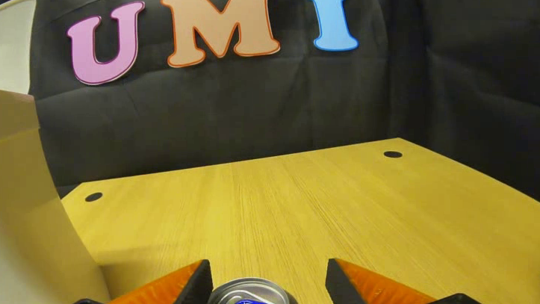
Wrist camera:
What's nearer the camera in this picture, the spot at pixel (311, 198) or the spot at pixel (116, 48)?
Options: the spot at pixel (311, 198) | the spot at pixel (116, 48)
the spot at pixel (311, 198)
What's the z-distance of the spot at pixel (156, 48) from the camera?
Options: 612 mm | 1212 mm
612 mm
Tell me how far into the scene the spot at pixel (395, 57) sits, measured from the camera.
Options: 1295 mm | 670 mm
670 mm
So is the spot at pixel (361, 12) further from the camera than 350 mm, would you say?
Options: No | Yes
Yes
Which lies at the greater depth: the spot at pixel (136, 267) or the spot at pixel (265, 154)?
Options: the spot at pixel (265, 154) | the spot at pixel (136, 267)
the spot at pixel (265, 154)
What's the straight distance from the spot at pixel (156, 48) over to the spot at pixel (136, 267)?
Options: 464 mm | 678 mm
678 mm
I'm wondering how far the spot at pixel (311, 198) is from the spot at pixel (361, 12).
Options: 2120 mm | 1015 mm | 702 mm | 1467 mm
702 mm
